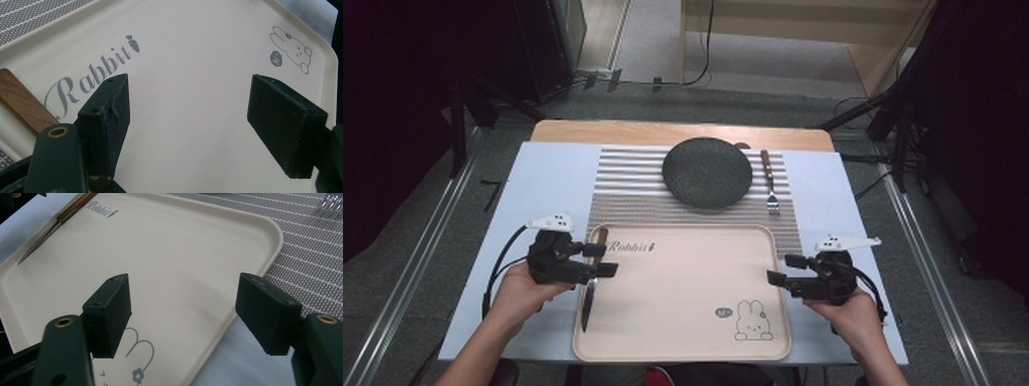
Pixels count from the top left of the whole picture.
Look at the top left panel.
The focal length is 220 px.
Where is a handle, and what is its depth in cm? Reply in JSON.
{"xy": [15, 99], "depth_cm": 13.1}
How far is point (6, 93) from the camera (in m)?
0.13
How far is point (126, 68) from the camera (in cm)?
18.6
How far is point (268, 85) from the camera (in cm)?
9.1
